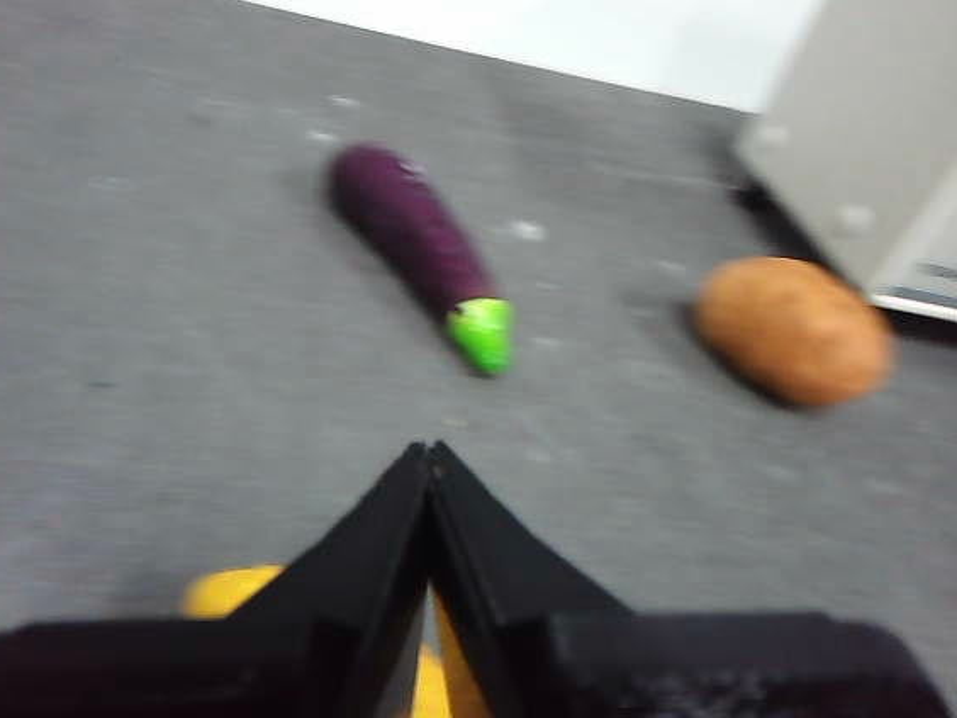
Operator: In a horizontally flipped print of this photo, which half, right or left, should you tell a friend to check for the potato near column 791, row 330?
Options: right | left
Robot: left
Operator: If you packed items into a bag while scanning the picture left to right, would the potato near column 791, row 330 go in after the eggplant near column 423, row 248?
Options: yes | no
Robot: yes
